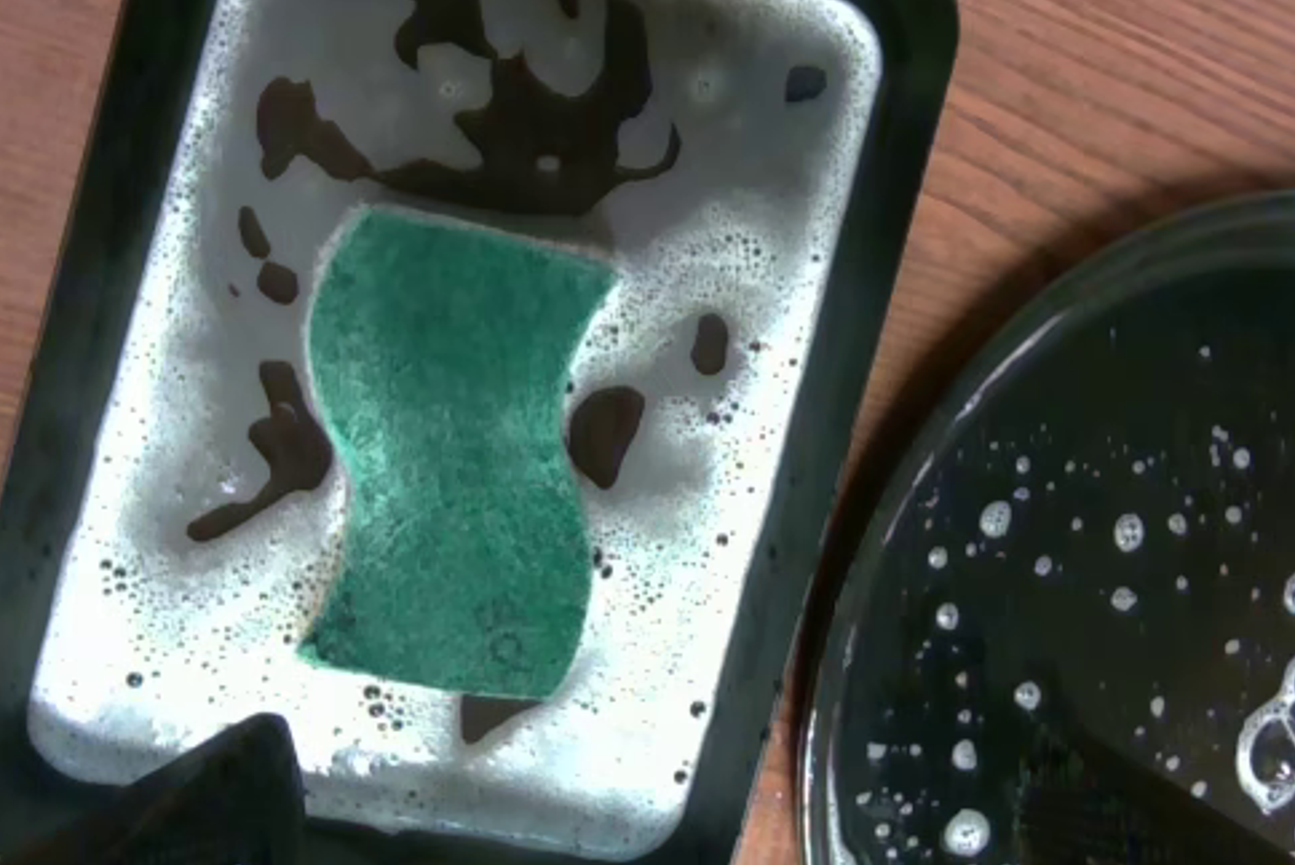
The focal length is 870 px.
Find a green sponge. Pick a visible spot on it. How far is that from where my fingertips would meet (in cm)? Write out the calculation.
Where the fingertips would meet: pixel (654, 764), depth ≈ 9.5 cm
Green sponge: pixel (456, 456), depth ≈ 21.7 cm
Ahead = object depth - fingertip depth = 21.7 - 9.5 = 12.2 cm
Right of the fingertips ≈ -5.1 cm
Down from the fingertips ≈ -3.4 cm
Total distance = √(ahead² + right² + down²) = √(12.2² + (-5.1)² + (-3.4)²) = 13.7 cm
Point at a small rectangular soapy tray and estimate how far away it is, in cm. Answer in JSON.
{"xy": [44, 646], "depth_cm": 21.1}
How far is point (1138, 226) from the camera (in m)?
0.289
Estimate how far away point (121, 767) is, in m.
0.218
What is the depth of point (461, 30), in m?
0.225
